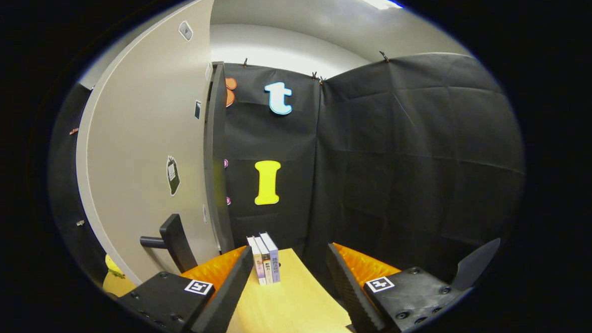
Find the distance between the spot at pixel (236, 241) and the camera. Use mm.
895 mm
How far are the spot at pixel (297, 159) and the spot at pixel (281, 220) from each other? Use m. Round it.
0.47 m
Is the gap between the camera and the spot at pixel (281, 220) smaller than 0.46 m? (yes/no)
no
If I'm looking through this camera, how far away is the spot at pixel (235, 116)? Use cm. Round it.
84 cm
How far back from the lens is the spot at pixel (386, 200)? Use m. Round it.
0.68 m
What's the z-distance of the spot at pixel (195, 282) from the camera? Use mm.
56 mm
